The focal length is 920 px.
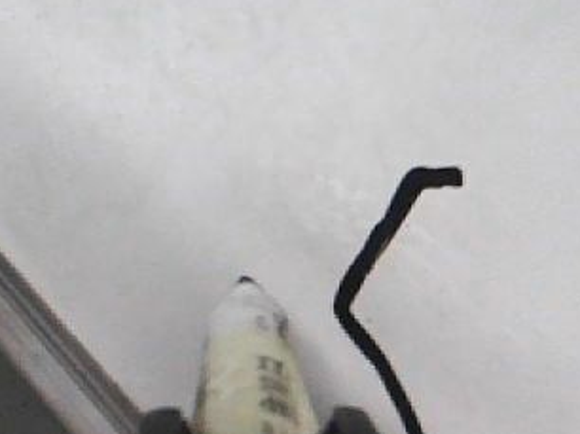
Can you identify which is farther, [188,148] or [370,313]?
[188,148]

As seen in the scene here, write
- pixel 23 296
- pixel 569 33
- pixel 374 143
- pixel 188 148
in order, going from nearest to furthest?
pixel 569 33, pixel 374 143, pixel 188 148, pixel 23 296

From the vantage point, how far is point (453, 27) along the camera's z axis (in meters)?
0.19

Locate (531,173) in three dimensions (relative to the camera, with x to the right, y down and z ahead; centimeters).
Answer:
(4.7, -0.8, 18.3)

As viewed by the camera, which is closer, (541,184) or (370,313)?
(541,184)

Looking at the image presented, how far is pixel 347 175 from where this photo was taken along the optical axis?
0.20 meters

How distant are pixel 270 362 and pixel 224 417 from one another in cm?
1.9

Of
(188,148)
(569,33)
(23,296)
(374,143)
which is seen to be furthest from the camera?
(23,296)

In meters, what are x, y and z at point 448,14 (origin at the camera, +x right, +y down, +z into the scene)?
(0.032, -0.041, 0.189)

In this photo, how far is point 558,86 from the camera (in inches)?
7.06

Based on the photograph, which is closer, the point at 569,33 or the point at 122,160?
the point at 569,33

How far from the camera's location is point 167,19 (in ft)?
0.73

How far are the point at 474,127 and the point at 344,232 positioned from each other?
3.7 cm

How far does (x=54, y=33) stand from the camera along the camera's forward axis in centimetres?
24.2

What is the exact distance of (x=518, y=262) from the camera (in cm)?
18.6

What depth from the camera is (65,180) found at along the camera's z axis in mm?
244

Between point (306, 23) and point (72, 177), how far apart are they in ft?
0.26

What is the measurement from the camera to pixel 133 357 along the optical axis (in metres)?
0.24

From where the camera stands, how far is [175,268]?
0.750 feet

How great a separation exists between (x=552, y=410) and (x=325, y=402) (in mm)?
51

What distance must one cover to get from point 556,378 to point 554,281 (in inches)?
0.75

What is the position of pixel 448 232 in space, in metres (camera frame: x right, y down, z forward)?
(0.033, 0.003, 0.193)

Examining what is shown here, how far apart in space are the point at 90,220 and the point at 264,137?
0.06 meters
